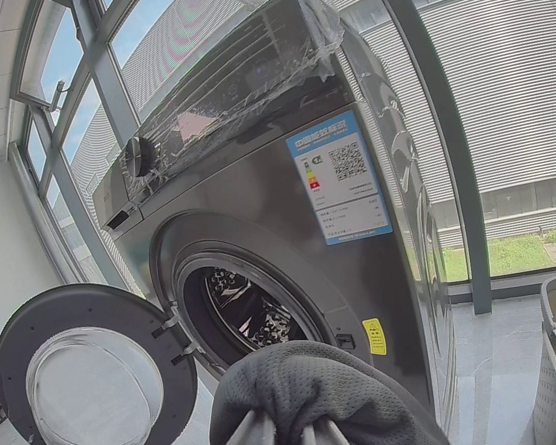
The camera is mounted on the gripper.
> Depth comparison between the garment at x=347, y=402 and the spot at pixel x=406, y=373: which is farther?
the spot at pixel x=406, y=373
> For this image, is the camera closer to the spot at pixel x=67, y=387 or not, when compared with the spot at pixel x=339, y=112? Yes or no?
no
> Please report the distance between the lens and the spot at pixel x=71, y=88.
about 172.7 cm
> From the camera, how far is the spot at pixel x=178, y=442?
about 72.0 cm
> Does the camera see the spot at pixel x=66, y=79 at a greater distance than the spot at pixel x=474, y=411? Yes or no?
yes
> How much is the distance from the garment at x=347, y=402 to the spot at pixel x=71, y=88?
about 265.5 cm
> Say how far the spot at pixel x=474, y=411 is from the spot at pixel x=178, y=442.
about 97.5 cm
